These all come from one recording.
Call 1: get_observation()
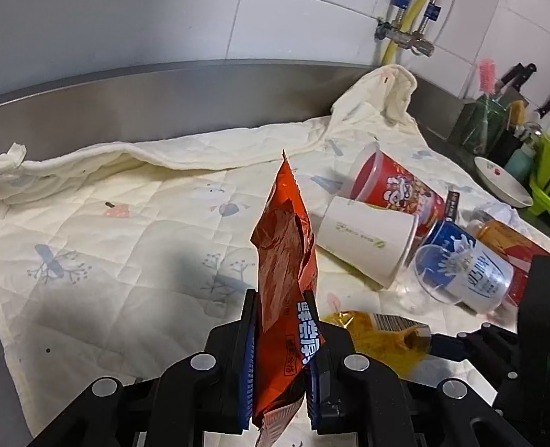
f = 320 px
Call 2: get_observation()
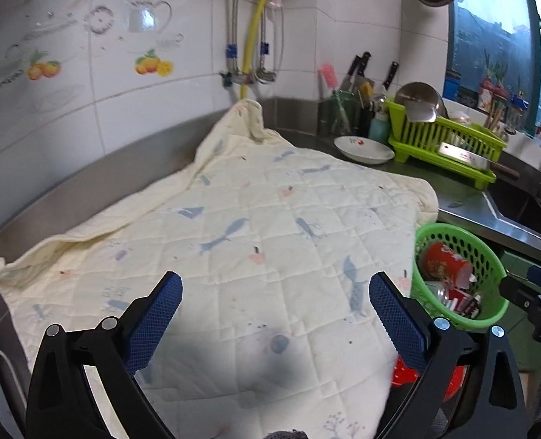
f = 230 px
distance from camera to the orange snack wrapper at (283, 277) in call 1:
10.3 cm
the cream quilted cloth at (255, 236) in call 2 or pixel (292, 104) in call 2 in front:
The cream quilted cloth at (255, 236) in call 2
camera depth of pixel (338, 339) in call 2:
22.4 cm
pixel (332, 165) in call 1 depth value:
46.4 cm
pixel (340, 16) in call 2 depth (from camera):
65.3 cm
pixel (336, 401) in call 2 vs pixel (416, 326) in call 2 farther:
Pixel (336, 401) in call 2
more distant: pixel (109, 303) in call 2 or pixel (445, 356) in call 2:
Pixel (109, 303) in call 2
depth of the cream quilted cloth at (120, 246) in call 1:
26.0 cm
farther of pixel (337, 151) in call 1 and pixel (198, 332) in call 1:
Pixel (337, 151) in call 1
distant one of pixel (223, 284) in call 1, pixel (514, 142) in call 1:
Pixel (514, 142) in call 1
